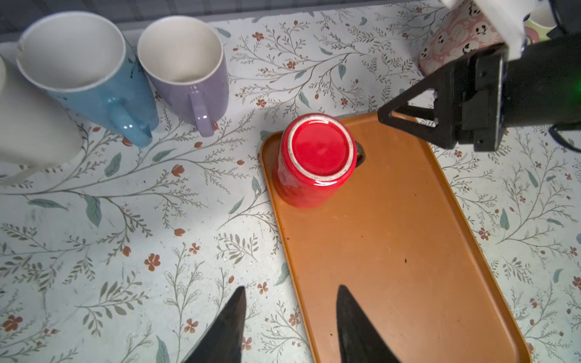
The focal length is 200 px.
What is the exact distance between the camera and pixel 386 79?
37.2 centimetres

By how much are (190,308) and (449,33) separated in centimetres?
52.3

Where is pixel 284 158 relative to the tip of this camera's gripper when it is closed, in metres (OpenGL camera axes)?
(-0.006, 0.072, -0.110)

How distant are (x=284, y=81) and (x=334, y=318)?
1.064ft

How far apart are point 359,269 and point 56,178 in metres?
0.38

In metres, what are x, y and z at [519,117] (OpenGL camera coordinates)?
(0.165, 0.043, -0.147)

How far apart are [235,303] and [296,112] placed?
11.15 inches

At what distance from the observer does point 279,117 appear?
31.4 centimetres

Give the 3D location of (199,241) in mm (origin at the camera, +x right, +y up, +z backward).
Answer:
(-111, -68, -247)

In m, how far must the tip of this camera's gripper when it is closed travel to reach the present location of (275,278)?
0.17

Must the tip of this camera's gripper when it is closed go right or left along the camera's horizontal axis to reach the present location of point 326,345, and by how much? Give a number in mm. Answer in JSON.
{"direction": "right", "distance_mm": 41}

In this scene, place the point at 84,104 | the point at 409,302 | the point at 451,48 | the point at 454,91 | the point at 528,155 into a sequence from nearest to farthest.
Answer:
1. the point at 454,91
2. the point at 84,104
3. the point at 409,302
4. the point at 451,48
5. the point at 528,155

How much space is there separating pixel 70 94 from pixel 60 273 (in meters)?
0.18

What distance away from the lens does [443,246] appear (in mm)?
292

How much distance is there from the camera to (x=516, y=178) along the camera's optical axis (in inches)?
13.97

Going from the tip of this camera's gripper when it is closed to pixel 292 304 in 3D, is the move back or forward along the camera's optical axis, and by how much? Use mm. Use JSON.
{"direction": "forward", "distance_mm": 149}

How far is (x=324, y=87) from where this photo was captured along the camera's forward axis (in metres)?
0.34

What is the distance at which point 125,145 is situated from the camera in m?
0.26

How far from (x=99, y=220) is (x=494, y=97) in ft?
1.27

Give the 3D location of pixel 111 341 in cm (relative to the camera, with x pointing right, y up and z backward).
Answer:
(-18.3, -15.3, -20.7)

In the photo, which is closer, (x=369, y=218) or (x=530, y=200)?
(x=369, y=218)

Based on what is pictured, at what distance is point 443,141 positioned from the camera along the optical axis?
18.0 centimetres

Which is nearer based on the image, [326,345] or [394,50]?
[326,345]

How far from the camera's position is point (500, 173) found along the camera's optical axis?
0.35 m

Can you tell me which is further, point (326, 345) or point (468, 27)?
point (468, 27)

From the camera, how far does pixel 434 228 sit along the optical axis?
0.30 meters

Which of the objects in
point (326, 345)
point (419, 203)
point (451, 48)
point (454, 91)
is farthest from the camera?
point (451, 48)
